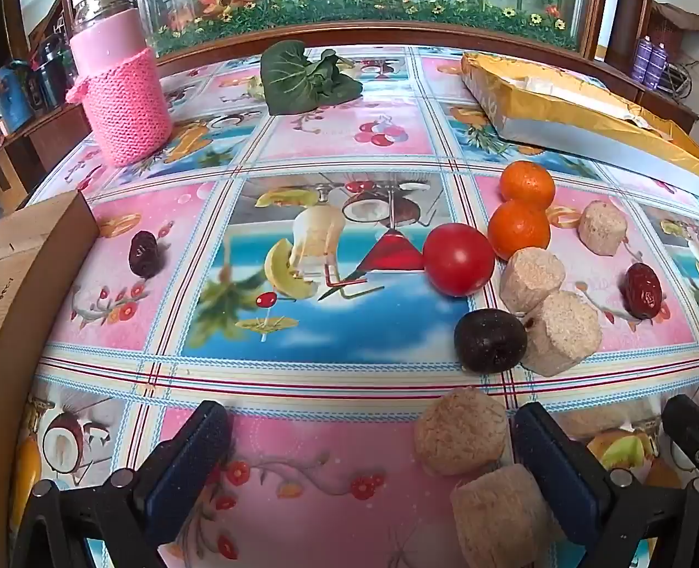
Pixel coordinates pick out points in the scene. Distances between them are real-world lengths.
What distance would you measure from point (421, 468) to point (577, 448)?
5.1 centimetres

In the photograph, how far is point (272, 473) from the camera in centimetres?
9.9

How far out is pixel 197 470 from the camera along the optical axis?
80 mm

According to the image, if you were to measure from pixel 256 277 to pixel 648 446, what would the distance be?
19.4cm

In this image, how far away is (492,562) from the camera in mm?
59

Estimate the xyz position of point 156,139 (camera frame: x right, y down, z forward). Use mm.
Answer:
(-182, -137, 259)

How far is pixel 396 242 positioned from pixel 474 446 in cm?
10.4

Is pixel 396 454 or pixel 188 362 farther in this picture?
pixel 188 362

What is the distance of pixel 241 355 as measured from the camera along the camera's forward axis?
0.425 ft

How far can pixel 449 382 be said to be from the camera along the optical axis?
0.118 m

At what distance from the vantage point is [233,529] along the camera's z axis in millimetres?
86

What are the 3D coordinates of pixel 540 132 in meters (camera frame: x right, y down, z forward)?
(0.150, -0.125, 0.221)

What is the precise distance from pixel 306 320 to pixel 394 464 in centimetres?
6.7

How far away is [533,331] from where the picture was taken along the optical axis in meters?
0.110

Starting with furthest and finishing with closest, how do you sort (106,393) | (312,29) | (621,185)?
(312,29) > (621,185) > (106,393)

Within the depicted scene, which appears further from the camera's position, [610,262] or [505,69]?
[505,69]

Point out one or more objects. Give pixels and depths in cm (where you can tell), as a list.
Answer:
- dark date (144, 253): 15.4 cm
- pink bottle (118, 83)
- dark plum (490, 341): 10.7 cm
- tomato (459, 258): 12.7 cm
- red date (644, 283): 12.1 cm
- green leaf (300, 78): 27.7 cm

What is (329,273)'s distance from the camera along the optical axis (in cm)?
15.4
